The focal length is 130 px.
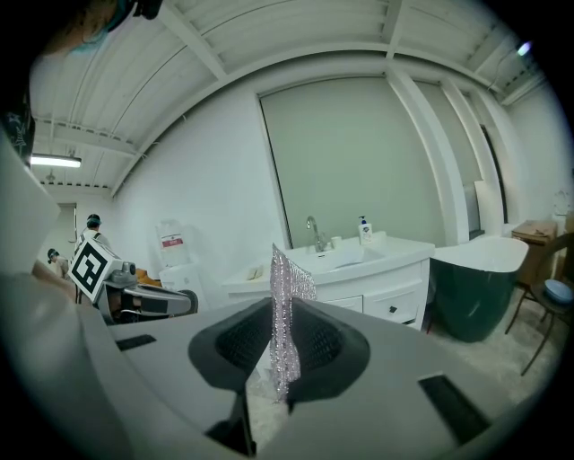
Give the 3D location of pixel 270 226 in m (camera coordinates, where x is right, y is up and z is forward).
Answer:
(-0.108, 0.041, 1.071)

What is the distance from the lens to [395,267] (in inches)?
18.03

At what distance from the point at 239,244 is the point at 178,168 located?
1238 mm

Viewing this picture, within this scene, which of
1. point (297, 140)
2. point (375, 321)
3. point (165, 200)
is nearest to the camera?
point (375, 321)

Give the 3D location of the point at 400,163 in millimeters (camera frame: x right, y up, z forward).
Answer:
(1078, 638, 940)

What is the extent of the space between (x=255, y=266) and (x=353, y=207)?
924 mm

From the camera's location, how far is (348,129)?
1.021 metres

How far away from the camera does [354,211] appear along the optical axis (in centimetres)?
107.0

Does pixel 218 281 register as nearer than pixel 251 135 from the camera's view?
No

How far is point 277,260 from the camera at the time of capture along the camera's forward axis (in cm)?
11.8

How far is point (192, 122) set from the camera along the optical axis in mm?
1221

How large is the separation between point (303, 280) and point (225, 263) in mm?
1235

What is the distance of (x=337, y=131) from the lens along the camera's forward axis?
3.428ft

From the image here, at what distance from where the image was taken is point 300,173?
1.146 m

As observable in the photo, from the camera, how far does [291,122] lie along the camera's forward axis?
1.129 meters

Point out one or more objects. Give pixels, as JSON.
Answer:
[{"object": "silvery scrubber", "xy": [282, 314]}]

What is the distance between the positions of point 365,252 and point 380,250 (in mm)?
140

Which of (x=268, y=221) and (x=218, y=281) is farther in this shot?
(x=218, y=281)
